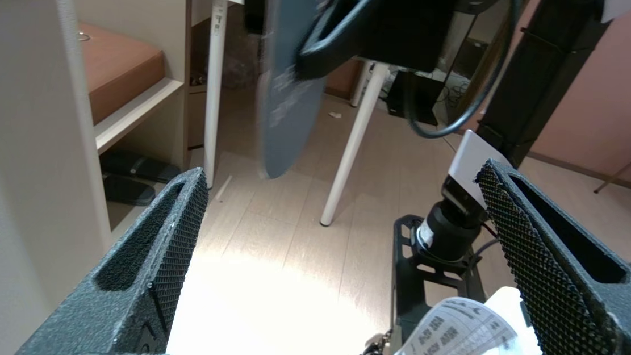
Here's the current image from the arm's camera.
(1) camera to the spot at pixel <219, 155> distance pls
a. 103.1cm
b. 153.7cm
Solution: b
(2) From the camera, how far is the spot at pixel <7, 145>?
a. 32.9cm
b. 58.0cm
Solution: a
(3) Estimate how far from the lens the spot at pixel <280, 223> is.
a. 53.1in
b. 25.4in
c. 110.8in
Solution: a
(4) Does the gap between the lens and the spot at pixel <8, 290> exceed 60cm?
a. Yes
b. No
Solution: b
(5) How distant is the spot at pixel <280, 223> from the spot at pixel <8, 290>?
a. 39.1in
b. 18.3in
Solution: a
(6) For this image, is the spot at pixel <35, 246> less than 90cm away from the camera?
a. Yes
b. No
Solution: a
